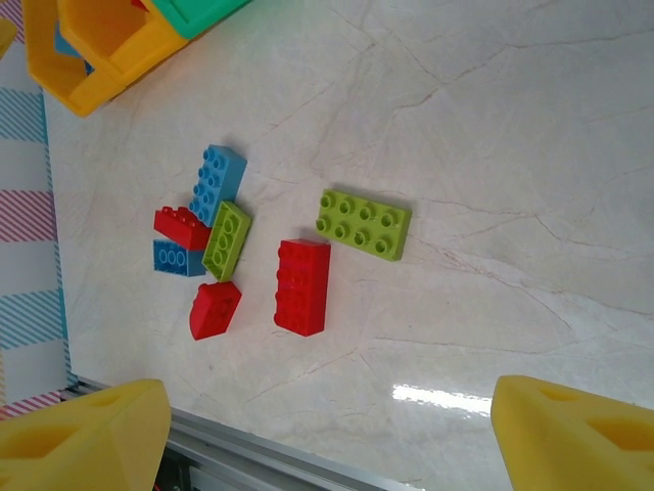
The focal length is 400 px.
To grab the loose legos, should the gripper head right or left in the camera's view?
Left.
If only the right half of the picture were kept, would the loose legos be cropped out?
Yes.
